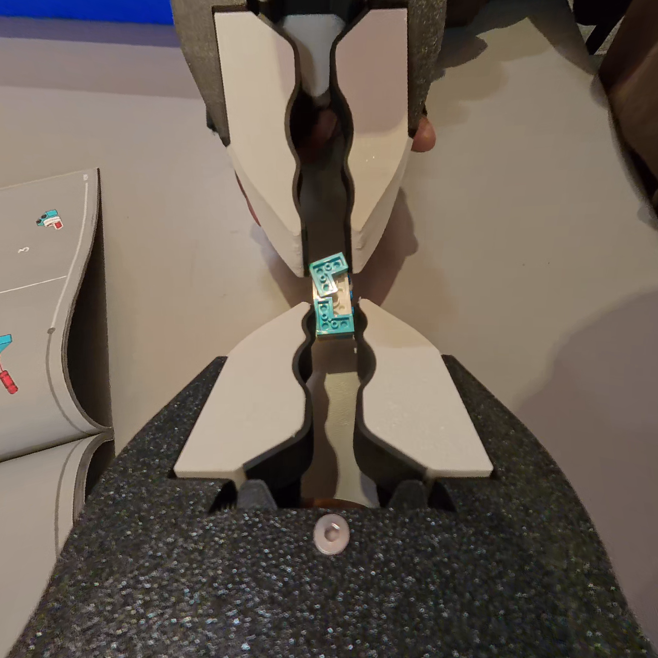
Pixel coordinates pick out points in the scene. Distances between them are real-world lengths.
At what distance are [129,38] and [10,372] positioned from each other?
0.940ft

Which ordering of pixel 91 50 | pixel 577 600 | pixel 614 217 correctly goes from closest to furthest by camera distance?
1. pixel 577 600
2. pixel 614 217
3. pixel 91 50

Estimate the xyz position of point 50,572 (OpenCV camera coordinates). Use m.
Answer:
(-0.105, 0.092, 0.118)

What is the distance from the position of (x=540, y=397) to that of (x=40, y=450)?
24.9 cm

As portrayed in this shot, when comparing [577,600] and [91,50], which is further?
[91,50]

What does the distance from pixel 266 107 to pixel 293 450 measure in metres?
0.117

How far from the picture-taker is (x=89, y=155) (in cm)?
21.4

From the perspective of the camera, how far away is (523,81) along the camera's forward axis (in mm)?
229

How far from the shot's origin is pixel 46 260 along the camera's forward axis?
0.174 m

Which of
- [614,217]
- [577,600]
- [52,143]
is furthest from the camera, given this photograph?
[52,143]

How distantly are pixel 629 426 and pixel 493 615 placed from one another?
169 millimetres

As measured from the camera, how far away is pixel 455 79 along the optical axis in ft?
0.760

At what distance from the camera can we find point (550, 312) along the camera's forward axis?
17.0cm

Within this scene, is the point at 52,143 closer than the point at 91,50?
Yes

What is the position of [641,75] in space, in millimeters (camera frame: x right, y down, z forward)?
(201, -162, 189)

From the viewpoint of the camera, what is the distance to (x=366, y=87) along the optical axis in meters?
0.110

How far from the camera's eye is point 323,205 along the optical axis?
0.197 m

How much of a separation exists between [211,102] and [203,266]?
9.3cm

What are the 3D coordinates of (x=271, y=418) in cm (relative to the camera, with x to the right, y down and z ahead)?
(-1.4, 2.2, 7.5)

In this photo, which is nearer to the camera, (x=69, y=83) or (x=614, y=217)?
(x=614, y=217)

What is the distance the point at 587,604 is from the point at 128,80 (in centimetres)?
35.9

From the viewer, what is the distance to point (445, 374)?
0.285ft

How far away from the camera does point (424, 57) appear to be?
0.357 feet
